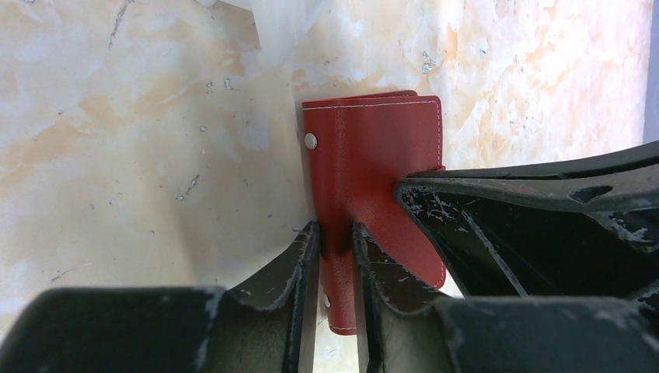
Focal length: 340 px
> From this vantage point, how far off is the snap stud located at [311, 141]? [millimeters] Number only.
140
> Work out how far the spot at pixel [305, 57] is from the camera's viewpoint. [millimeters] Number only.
142
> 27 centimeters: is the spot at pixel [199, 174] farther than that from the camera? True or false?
False
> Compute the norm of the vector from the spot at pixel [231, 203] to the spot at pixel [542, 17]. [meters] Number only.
0.277
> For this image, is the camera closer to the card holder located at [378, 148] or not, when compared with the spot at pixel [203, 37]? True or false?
False
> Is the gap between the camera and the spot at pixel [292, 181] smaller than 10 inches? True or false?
True
